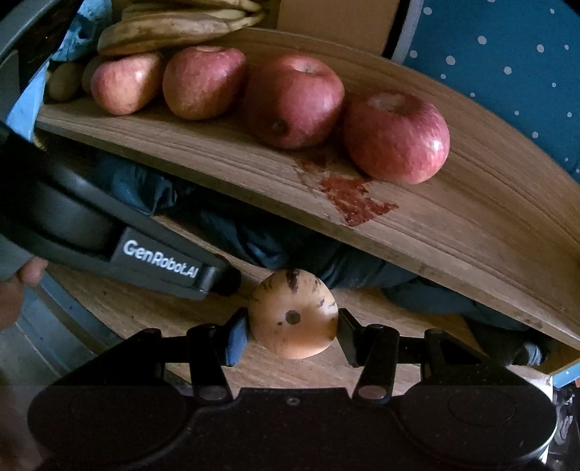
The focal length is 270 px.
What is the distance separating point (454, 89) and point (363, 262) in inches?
5.85

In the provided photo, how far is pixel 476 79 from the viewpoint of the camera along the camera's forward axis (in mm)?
135

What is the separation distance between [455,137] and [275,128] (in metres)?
0.135

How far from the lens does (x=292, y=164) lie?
0.534 ft

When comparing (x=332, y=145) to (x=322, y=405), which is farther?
(x=332, y=145)

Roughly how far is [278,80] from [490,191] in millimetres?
186

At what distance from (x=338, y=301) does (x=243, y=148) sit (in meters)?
0.123

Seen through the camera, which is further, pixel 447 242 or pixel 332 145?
pixel 332 145

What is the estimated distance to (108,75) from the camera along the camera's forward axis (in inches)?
5.41

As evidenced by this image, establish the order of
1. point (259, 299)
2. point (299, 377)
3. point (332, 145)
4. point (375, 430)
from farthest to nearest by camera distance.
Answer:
point (332, 145)
point (299, 377)
point (259, 299)
point (375, 430)

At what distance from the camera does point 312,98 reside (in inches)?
5.31

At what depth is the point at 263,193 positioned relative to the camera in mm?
146

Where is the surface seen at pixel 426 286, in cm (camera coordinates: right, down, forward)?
(9.0, 2.5, 16.9)

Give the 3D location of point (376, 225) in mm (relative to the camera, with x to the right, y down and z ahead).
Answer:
(46, -13, 144)

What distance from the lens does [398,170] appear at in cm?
14.3

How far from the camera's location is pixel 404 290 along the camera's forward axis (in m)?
0.177

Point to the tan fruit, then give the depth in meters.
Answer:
[293, 313], 0.124 meters

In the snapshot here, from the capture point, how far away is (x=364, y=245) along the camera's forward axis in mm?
144
